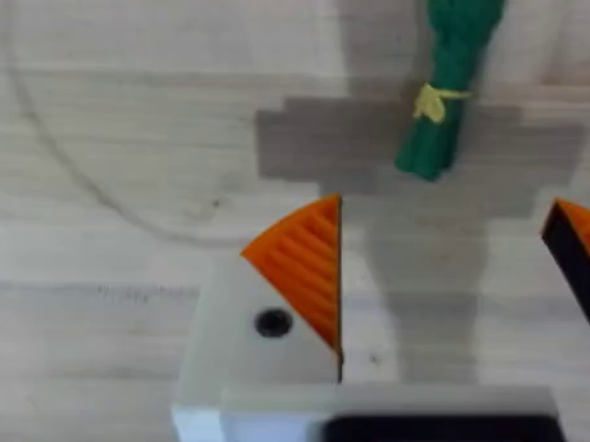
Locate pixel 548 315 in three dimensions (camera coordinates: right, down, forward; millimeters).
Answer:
(166, 62, 295)

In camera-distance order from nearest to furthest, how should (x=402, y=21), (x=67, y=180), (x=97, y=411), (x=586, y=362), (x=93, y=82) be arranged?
(x=402, y=21)
(x=93, y=82)
(x=67, y=180)
(x=586, y=362)
(x=97, y=411)

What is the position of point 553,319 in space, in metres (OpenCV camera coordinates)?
(0.170, 0.065, 0.296)

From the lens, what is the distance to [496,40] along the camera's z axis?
23.6 centimetres

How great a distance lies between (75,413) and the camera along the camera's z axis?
0.355 m

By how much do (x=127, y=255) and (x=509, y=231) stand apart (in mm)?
235

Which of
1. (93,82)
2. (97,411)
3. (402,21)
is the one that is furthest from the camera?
(97,411)

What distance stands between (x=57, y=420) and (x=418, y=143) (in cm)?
32.8

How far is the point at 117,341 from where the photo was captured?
12.87 inches

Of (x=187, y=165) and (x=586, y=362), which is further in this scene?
(x=586, y=362)

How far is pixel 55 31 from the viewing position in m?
0.253

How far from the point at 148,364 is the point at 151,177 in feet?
0.449

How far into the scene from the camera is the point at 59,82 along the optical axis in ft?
0.863

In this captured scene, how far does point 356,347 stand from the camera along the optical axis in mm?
315

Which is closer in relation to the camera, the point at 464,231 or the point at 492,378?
the point at 464,231

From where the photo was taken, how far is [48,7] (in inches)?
9.80

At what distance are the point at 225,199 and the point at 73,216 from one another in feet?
0.306

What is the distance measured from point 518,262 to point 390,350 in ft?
0.334

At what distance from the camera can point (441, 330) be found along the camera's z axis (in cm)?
30.5

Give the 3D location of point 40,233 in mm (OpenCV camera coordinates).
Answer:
(-155, 8, 299)

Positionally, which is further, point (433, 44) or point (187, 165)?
point (187, 165)

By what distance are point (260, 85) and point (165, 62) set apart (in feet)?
0.168

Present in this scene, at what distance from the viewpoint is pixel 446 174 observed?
0.264 m
